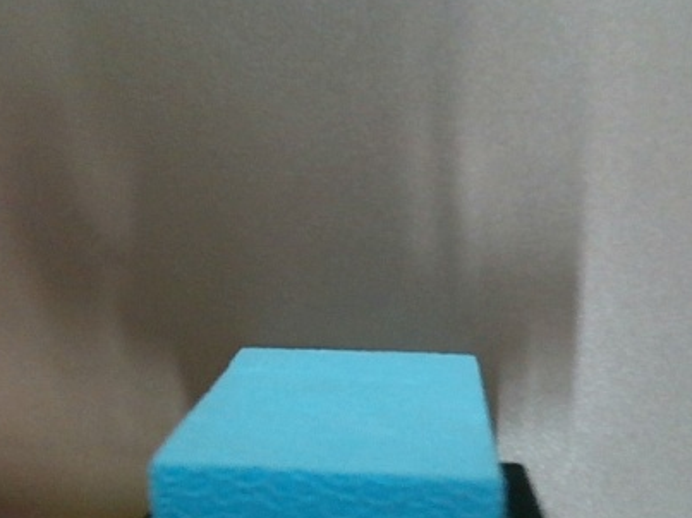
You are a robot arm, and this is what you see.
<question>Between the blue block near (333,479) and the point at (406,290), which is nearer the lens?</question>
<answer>the blue block near (333,479)</answer>
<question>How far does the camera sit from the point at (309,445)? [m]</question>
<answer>0.118 metres</answer>
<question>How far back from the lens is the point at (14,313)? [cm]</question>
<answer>17.5 centimetres</answer>
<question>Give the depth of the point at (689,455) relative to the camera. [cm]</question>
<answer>16.2 centimetres</answer>
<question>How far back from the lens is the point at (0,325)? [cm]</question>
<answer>17.6 centimetres</answer>
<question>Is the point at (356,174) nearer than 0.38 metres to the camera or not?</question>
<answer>yes</answer>
